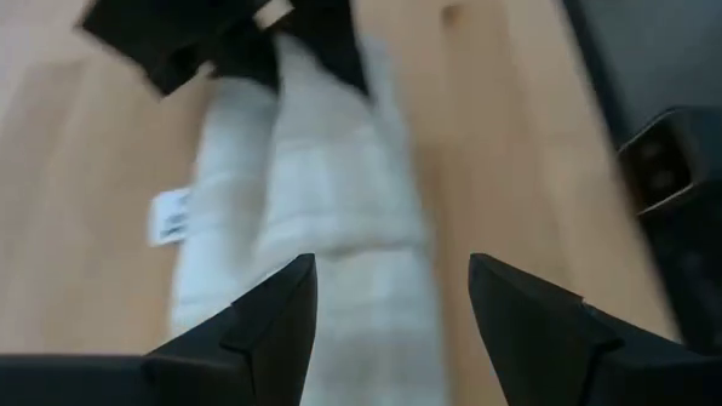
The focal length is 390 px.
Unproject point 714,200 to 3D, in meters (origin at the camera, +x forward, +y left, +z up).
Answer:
(0.187, -0.168, 0.001)

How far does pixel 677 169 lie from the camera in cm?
19.7

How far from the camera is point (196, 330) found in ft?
0.213

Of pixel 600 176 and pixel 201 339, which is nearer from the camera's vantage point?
pixel 201 339

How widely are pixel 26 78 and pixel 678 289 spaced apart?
0.463 meters

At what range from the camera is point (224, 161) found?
0.825ft

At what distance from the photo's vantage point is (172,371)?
38 mm

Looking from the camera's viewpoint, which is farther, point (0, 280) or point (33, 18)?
point (33, 18)

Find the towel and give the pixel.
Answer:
(317,193)

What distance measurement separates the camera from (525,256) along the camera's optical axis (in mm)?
224

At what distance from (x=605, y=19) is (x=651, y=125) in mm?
136

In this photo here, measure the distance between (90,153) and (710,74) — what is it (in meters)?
0.434

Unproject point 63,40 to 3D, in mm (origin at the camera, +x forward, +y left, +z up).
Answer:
(316, 242, 132)

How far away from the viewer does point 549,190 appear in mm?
241

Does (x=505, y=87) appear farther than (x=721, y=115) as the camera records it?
Yes

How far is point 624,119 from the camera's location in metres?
0.262

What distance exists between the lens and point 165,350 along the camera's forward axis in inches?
2.33

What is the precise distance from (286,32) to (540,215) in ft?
0.584
